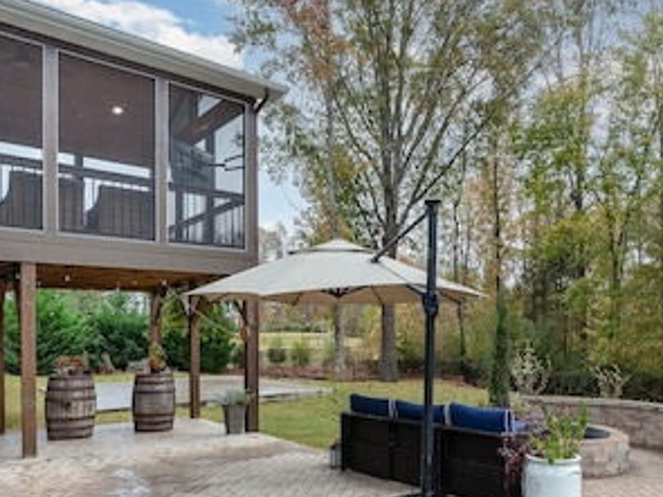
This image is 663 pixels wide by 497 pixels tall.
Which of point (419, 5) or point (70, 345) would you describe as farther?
point (70, 345)

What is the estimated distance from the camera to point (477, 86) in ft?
51.0

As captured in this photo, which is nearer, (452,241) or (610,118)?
(610,118)

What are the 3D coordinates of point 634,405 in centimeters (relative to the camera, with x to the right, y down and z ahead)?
(407, 210, 714)

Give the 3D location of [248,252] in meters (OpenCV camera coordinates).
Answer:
(-1.18, 0.12, 8.86)

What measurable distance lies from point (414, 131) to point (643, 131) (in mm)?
5679

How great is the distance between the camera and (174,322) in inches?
426

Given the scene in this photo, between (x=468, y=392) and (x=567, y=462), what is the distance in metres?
10.2

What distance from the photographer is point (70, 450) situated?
24.3 ft

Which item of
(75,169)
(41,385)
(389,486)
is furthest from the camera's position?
(41,385)

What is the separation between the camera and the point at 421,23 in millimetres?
15509

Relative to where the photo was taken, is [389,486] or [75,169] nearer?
[389,486]

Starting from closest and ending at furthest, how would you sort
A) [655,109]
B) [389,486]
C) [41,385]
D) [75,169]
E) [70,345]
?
[389,486]
[75,169]
[655,109]
[41,385]
[70,345]

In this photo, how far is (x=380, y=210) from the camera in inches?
678

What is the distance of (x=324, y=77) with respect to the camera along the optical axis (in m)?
15.5

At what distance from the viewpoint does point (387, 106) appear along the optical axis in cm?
1555

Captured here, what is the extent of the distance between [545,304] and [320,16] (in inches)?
375

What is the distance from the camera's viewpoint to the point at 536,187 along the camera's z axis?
49.1ft

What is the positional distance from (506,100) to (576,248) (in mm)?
4333

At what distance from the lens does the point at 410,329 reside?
1858 centimetres

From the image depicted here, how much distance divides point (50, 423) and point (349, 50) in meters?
11.4

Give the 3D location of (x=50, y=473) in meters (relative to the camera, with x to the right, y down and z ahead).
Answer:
(-3.00, 2.45, 6.30)

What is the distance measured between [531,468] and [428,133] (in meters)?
13.2
